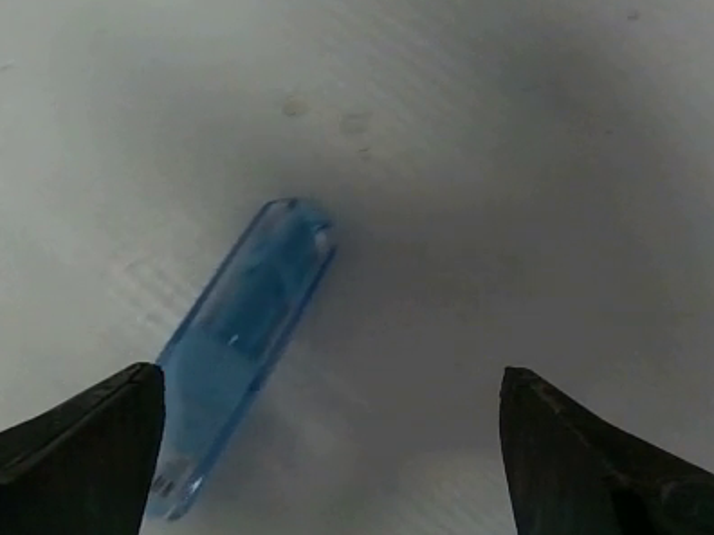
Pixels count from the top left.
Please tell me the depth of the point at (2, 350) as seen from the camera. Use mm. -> 179 millimeters.
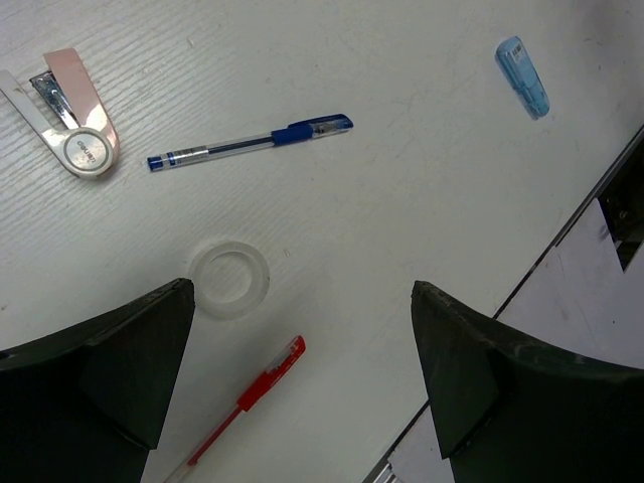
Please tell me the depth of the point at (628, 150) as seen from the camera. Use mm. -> 483 millimeters.
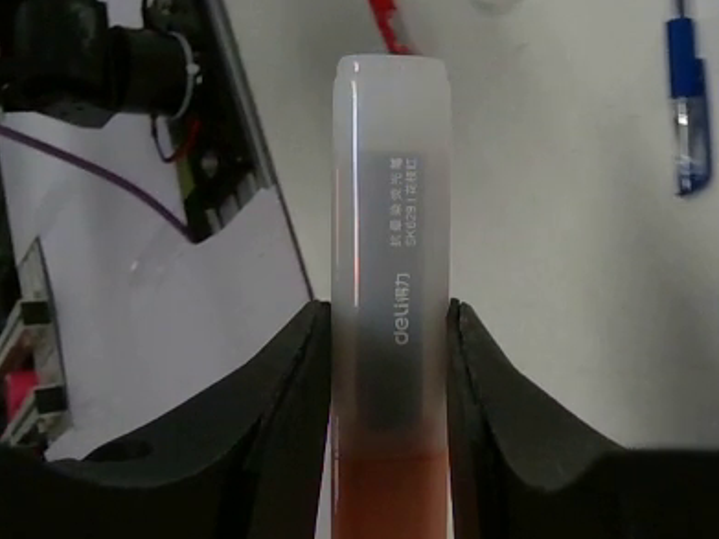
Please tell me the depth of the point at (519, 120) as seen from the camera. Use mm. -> 320 millimeters.
